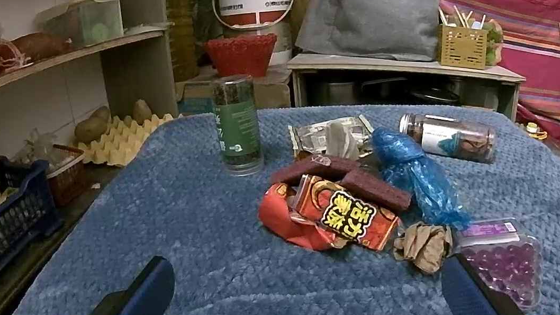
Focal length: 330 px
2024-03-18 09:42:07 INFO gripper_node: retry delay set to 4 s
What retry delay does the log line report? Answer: The log line reports a retry delay of 4 s.
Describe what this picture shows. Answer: A cluttered pile of snack packets, jars and bags sits on a blue textured cloth, with shelves and household items behind it.
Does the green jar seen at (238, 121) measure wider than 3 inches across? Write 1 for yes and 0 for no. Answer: 0
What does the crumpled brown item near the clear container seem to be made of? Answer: It seems to be made of paper.
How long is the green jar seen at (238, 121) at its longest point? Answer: 5.1 inches
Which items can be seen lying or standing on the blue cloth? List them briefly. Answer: Jars, snack wrappers, a plastic bag, crumpled paper, a clear container
